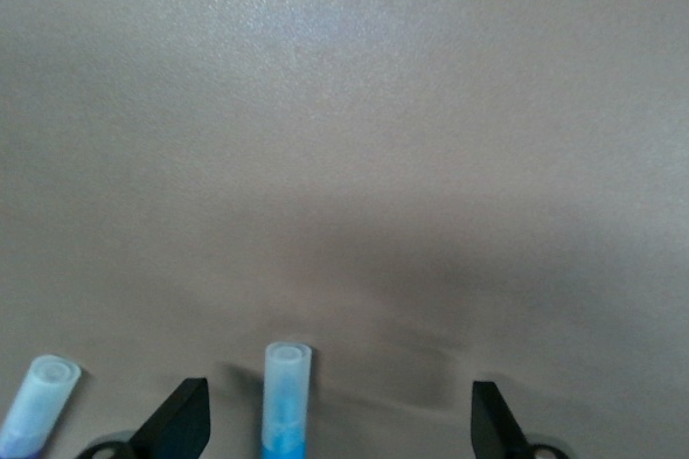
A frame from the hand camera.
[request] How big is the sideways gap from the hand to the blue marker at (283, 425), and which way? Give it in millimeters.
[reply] left by 21
